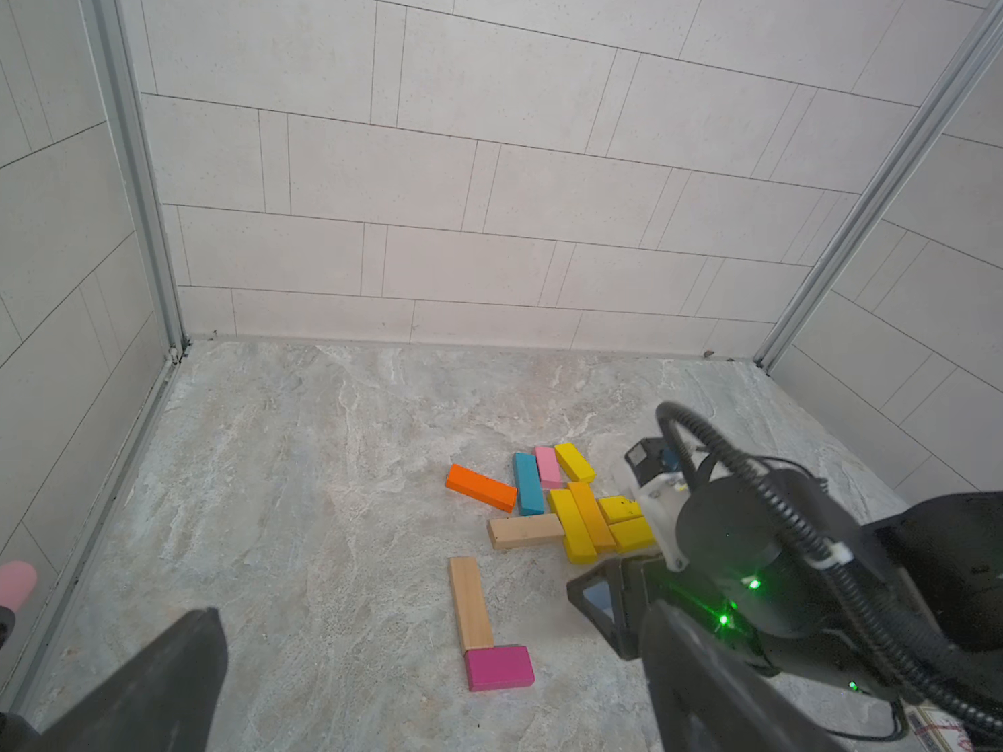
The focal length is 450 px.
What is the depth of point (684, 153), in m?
0.703
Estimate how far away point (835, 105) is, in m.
0.698
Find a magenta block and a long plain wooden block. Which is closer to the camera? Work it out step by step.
Magenta block: at (501, 669), depth ≈ 40.5 cm
Long plain wooden block: at (514, 531), depth ≈ 51.3 cm
Depths: 40.5 < 51.3
Closer to the camera: magenta block
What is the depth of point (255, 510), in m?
0.492
